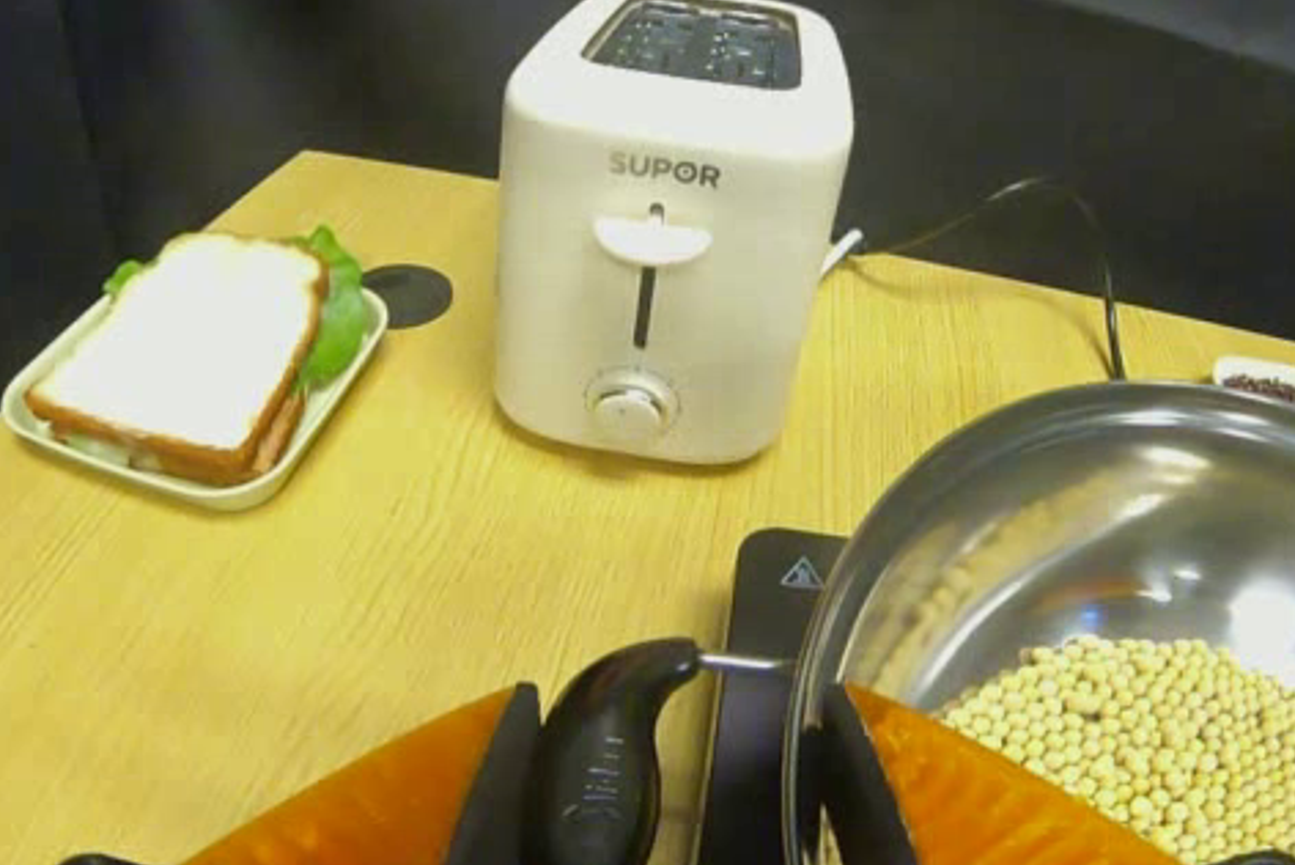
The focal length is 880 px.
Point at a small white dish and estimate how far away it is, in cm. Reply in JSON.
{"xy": [86, 451], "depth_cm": 26.0}
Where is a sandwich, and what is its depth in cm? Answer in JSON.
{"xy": [231, 322], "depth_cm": 29.9}
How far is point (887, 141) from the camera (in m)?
0.586
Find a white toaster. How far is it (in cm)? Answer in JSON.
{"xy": [670, 163], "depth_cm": 26.2}
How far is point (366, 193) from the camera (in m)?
0.497
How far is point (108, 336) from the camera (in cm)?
27.7
